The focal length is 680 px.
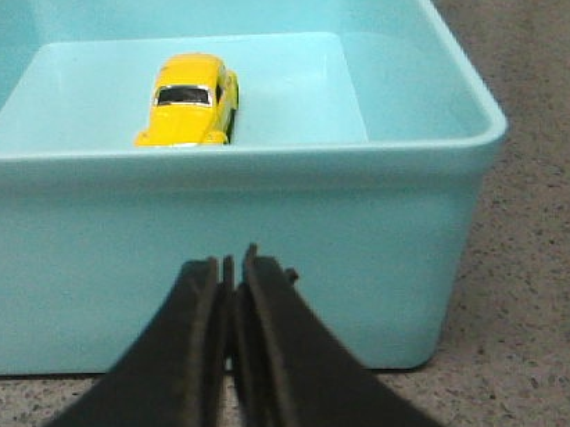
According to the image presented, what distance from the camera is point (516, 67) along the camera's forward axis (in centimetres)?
44.4

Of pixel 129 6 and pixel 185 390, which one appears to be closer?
pixel 185 390

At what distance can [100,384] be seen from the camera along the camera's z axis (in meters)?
0.078

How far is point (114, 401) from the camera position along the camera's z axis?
0.074 metres

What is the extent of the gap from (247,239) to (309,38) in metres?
0.307

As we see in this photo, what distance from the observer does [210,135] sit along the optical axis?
0.336 meters

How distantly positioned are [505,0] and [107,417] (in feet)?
1.756

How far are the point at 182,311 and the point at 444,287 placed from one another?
5.61 inches

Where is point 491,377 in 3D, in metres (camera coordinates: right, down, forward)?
(0.072, 0.057, 0.254)

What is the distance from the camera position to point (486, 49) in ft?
1.527

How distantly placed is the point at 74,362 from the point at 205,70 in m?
0.176

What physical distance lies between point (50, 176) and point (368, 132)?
223 mm

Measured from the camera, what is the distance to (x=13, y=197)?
0.191m

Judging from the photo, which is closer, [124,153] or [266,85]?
[124,153]

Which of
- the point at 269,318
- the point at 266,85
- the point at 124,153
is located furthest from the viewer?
the point at 266,85

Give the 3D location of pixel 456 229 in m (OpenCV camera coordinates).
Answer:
(0.050, 0.004, 0.208)

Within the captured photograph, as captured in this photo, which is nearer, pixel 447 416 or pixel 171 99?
pixel 447 416

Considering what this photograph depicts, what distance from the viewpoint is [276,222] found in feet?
0.662

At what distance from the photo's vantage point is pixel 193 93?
1.133ft

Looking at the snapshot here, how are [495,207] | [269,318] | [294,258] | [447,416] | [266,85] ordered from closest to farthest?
[269,318] < [294,258] < [447,416] < [495,207] < [266,85]

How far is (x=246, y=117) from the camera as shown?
0.395 meters

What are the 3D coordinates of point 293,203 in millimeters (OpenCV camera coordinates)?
(2, -3, 196)

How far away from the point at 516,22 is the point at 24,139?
353 millimetres
